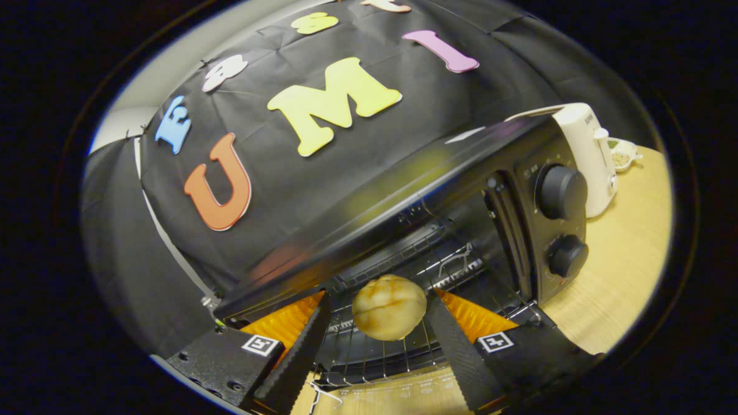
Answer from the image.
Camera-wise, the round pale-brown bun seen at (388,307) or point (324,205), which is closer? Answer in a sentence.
Comparing how far the round pale-brown bun seen at (388,307) and point (324,205) are from the camera, the nearer is the round pale-brown bun seen at (388,307).
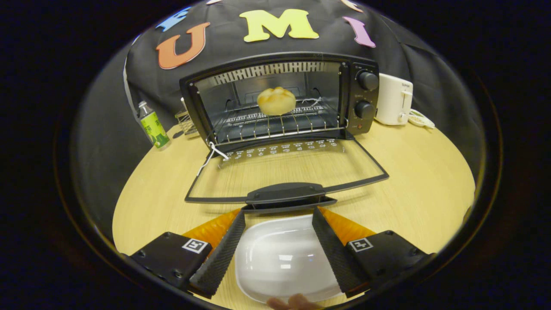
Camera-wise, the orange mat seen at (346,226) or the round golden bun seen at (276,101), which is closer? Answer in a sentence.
Comparing how far the orange mat seen at (346,226) and the round golden bun seen at (276,101) are from the camera, the nearer is the orange mat.
